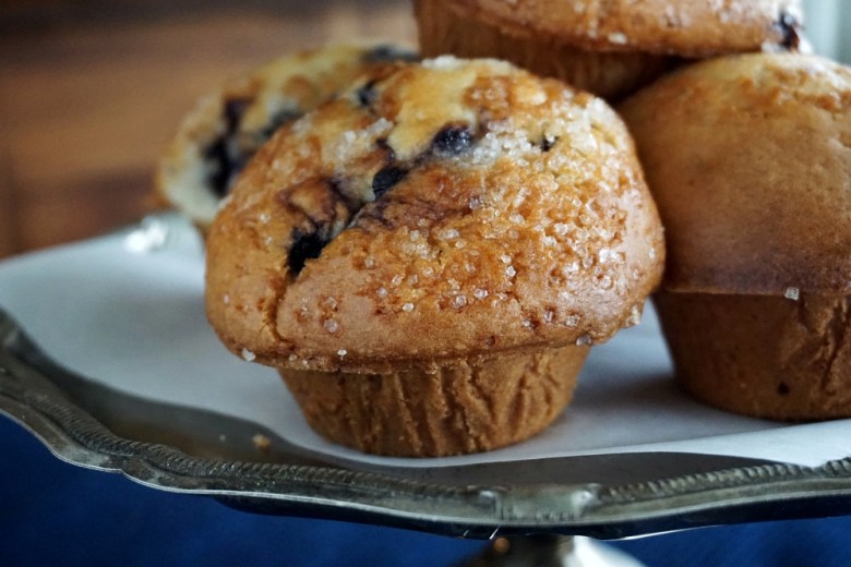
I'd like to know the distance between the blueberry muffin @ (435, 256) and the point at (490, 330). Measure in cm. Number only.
1.6
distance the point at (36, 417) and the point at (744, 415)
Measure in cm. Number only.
13.6
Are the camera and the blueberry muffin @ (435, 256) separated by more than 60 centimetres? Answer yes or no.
No.
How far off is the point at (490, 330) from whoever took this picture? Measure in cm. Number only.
25.2
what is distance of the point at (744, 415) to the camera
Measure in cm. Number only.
28.9
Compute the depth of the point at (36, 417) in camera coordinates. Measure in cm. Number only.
26.7
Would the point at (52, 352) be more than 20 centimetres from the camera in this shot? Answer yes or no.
Yes.
